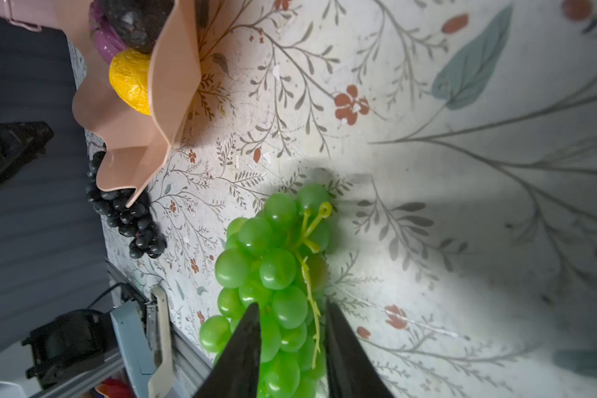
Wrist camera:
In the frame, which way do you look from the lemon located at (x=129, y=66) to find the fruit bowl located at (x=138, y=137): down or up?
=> down
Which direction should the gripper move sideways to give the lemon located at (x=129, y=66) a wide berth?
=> right
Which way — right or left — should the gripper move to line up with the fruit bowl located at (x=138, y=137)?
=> left
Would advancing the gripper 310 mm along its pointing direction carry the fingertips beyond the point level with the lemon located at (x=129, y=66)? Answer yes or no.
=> Yes.
